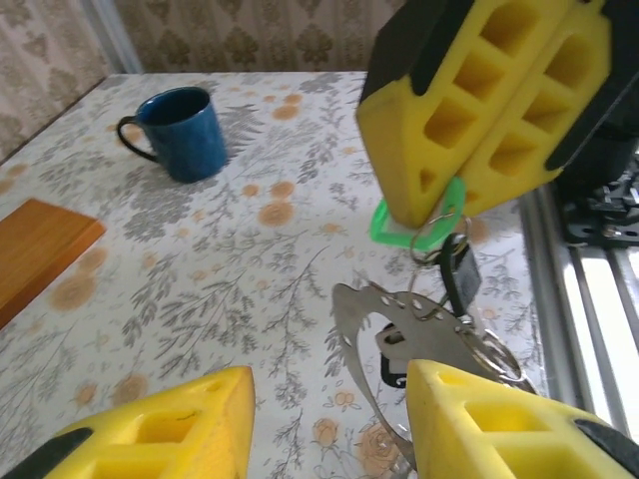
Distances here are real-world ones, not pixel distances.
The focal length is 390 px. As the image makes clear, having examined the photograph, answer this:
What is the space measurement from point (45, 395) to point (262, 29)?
63.4cm

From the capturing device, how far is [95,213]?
0.47 meters

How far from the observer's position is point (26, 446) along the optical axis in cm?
29.0

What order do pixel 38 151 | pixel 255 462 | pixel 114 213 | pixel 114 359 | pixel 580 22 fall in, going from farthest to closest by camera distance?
pixel 38 151 > pixel 114 213 > pixel 114 359 > pixel 255 462 > pixel 580 22

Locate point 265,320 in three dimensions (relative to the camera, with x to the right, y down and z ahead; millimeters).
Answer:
(-51, 71, 342)

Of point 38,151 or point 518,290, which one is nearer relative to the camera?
point 518,290

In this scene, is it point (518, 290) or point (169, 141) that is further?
point (169, 141)

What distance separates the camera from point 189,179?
483mm

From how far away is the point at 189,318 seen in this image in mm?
352

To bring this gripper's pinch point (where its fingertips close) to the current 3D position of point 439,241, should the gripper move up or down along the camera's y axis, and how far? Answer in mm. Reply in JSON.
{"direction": "up", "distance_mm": 34}

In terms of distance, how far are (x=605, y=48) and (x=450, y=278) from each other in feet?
0.22

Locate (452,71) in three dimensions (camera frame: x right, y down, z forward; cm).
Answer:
(2.9, -3.8, 8.7)

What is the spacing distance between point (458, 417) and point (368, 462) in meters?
0.23

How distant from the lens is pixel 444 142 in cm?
9.9

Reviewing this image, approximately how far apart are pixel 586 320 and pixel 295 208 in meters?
0.29

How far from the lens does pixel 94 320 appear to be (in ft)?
1.19

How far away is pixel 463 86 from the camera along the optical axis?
0.10 metres

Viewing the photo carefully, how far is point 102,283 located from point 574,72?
42.1cm

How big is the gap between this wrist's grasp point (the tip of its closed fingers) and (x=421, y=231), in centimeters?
4.6

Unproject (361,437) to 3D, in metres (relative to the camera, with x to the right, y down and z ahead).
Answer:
(0.027, 0.138, 0.270)

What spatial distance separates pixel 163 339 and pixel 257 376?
0.314ft

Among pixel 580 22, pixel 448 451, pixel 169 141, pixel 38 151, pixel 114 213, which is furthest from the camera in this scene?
pixel 38 151

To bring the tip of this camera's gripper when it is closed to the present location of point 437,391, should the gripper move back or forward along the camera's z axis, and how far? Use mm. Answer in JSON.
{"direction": "back", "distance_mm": 20}

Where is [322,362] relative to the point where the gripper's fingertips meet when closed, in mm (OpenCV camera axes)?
(-2, 64, 216)

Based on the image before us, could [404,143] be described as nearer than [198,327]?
Yes

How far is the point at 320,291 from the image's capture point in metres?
0.36

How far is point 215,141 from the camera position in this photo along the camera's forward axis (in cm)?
47.3
